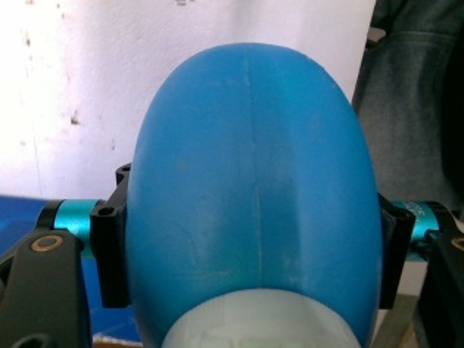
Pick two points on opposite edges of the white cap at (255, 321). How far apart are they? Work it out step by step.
Physical size: about 3.3 cm
Endpoints: (177, 321), (345, 321)
Size in pixels = 345 - 177 = 168 px
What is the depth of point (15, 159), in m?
0.313
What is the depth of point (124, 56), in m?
0.279
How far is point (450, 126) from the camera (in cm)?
36.1
